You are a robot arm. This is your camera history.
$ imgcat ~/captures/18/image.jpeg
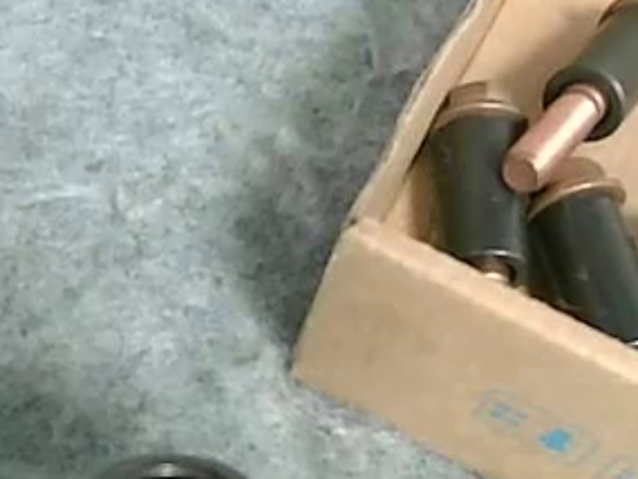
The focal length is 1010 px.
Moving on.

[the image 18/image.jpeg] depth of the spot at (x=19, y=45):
22 cm
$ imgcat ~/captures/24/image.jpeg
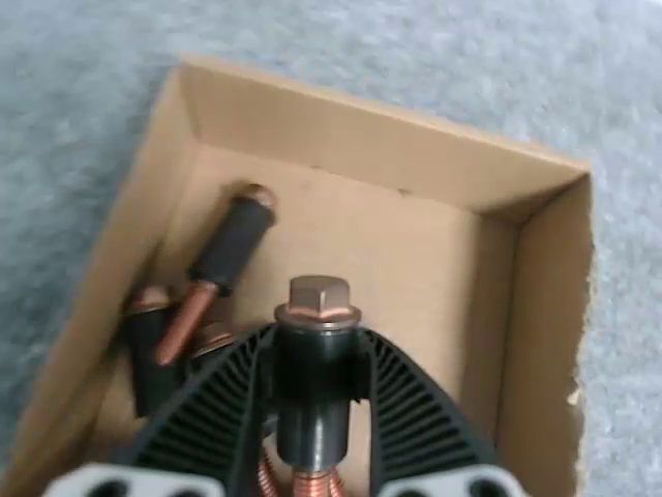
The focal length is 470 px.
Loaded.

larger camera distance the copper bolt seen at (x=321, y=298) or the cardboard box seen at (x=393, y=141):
the cardboard box
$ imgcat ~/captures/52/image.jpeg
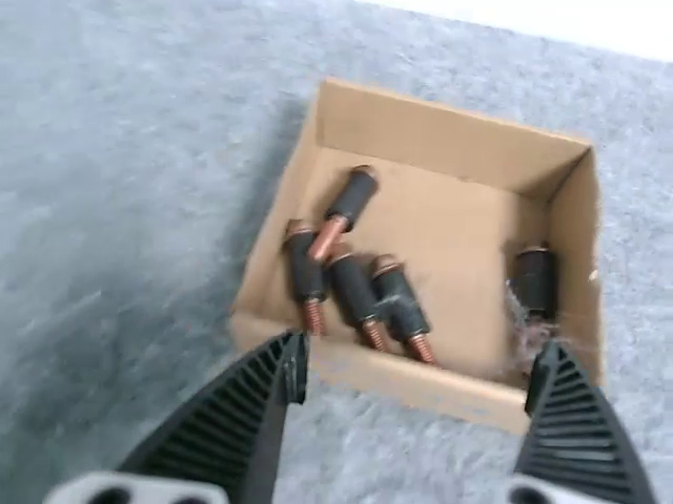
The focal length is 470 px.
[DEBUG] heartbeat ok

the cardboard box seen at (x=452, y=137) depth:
27 cm
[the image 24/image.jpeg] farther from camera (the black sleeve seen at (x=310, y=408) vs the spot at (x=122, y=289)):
the spot at (x=122, y=289)
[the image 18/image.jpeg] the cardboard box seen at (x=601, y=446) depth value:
16 cm
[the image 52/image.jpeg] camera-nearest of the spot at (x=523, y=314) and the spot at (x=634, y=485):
the spot at (x=634, y=485)
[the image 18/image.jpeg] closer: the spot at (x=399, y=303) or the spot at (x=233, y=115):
the spot at (x=399, y=303)
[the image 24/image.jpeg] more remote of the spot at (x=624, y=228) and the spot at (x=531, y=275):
the spot at (x=624, y=228)
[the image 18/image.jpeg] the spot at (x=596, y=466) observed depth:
16 cm
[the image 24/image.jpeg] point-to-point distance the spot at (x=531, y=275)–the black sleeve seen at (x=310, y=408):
11 cm
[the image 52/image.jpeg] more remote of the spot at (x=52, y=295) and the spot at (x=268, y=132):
the spot at (x=268, y=132)
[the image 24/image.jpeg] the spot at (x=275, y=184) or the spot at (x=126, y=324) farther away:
the spot at (x=275, y=184)
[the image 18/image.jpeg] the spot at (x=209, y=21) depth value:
23 cm
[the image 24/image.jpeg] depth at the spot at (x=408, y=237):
21 cm
